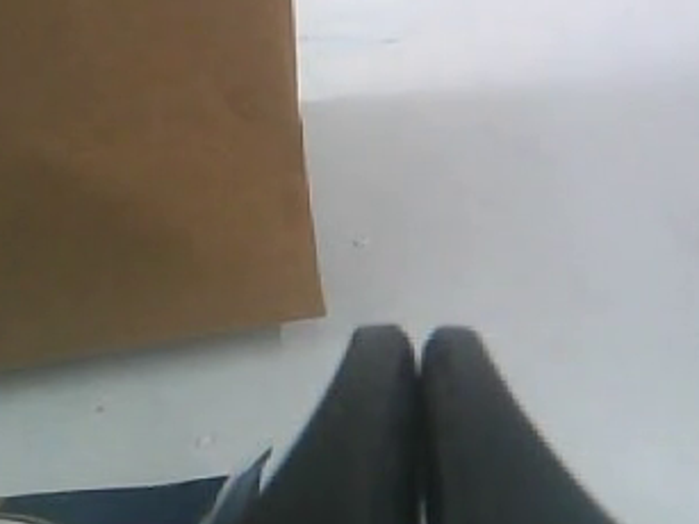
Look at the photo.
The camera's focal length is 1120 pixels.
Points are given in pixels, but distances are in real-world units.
point-to-point distance pixel column 69, row 288–pixel column 360, row 224: 12 centimeters
distance camera to pixel column 69, row 288: 32 centimeters
pixel column 356, row 174 vs pixel column 140, row 399 farther: pixel column 356, row 174
closer to camera (pixel column 470, row 42 vs pixel column 326, row 167): pixel column 326, row 167
est. distance pixel column 326, row 167 to pixel column 140, row 399: 13 centimeters
depth difference (pixel column 360, row 224 farther than pixel column 481, row 436): 31 centimeters
3D dist pixel column 481, row 436 to pixel column 356, row 174: 34 centimeters
